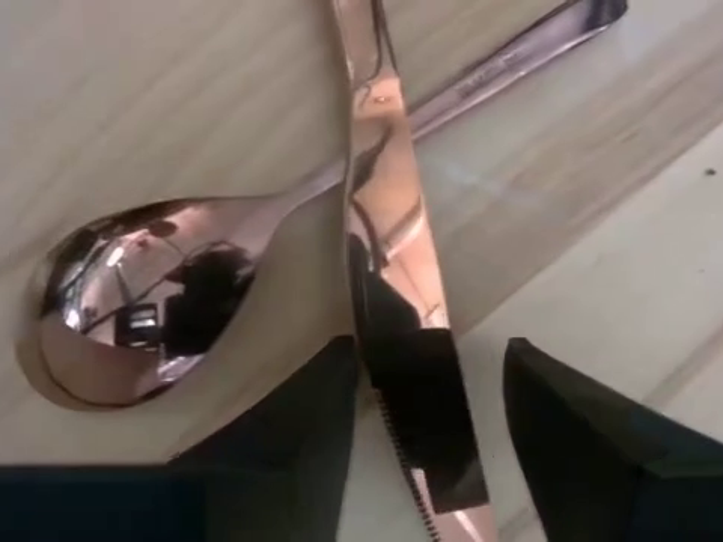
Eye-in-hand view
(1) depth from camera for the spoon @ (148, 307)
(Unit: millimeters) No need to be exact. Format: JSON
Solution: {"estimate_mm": 84}
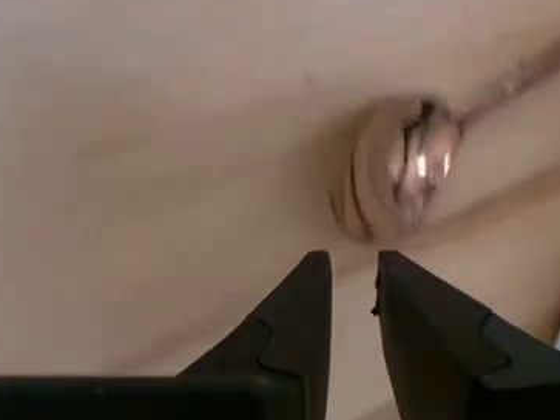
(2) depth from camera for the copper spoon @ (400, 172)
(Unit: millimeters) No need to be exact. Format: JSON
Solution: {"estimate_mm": 118}
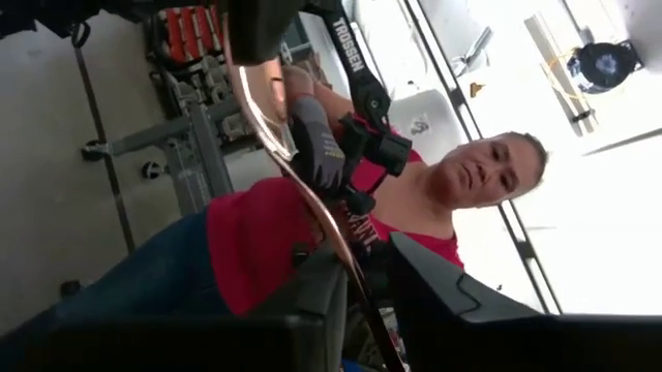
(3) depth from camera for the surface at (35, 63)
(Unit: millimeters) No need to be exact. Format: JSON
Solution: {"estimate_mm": 1662}
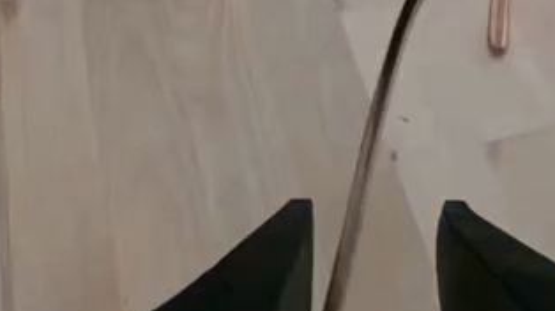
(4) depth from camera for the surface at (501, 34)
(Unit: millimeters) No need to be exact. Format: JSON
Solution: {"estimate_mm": 305}
